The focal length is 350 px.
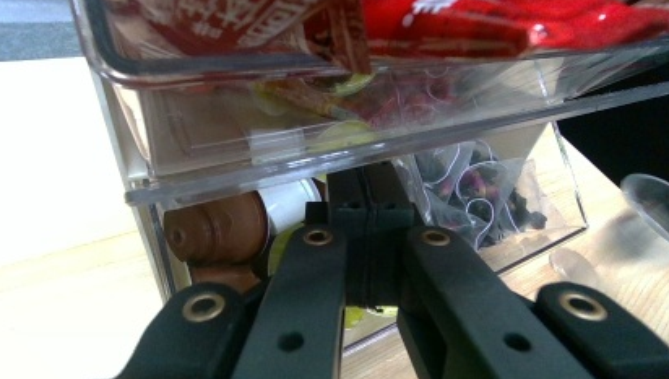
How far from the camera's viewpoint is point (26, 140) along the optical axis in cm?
25.7

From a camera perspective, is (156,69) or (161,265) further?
(161,265)

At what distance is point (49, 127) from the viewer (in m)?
0.268

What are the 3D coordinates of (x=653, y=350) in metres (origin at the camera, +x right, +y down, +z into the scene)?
(0.045, 0.023, 0.050)

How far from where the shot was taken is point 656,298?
32.6 cm

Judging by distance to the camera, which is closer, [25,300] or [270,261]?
[270,261]

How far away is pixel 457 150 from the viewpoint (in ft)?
0.812

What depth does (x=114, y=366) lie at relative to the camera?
0.190 meters

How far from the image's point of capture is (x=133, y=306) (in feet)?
0.690

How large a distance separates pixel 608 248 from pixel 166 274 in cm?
40.0

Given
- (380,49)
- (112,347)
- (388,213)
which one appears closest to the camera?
(380,49)

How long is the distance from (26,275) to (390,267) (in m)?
0.231

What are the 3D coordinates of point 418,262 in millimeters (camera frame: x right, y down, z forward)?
(17, 15, 71)

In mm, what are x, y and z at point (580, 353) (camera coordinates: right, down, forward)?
(36, 24, 52)

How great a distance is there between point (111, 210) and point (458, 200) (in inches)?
9.59

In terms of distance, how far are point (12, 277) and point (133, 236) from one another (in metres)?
0.065

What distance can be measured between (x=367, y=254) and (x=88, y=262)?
211mm

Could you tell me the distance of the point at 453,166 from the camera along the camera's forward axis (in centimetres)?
24.7

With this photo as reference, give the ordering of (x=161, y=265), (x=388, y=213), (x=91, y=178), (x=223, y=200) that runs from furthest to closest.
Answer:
(x=91, y=178) > (x=223, y=200) > (x=161, y=265) > (x=388, y=213)

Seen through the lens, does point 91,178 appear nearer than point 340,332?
No

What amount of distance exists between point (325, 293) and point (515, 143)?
248mm

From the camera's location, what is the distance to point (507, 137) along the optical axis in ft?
0.869

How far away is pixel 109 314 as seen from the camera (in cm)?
20.5
